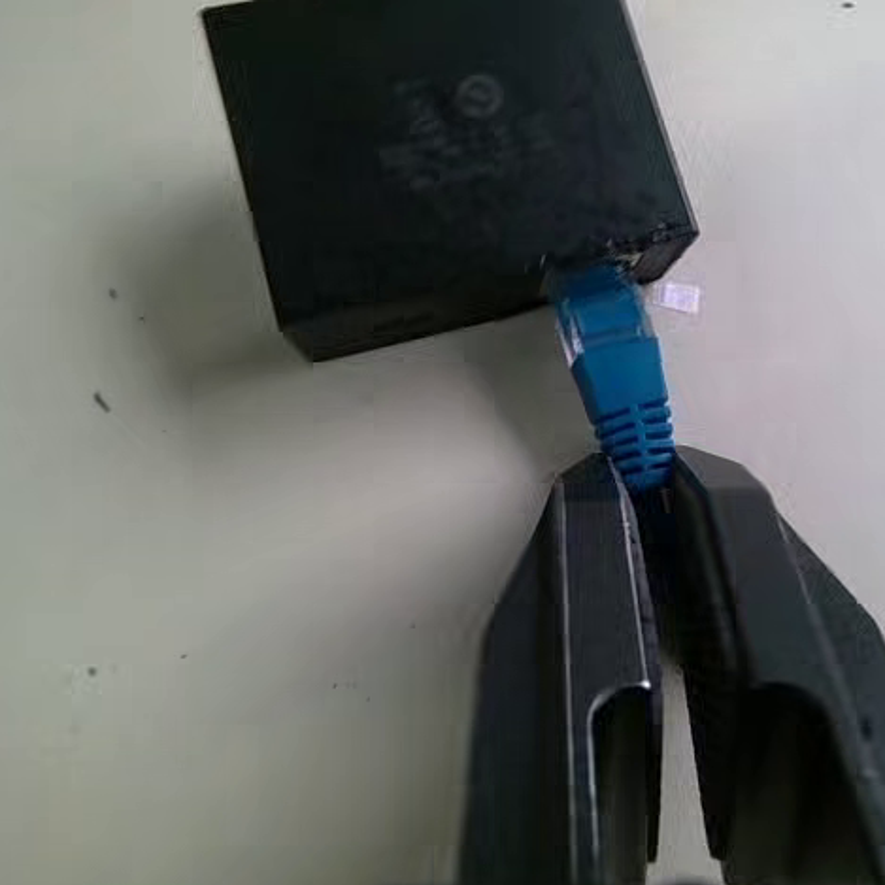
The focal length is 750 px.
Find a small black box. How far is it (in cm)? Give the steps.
Location: (444, 163)
Opposite edges: (244, 190), (651, 91)
Span in the image = sqrt((651 - 244)^2 + (190 - 91)^2) = 419 px
Real span ≈ 5.0 cm
Depth = focal length * real span / span in the image = 750 * 5.0 / 419 = 8.9 cm
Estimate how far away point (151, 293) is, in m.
0.103
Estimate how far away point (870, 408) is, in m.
0.108
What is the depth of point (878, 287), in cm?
11.1
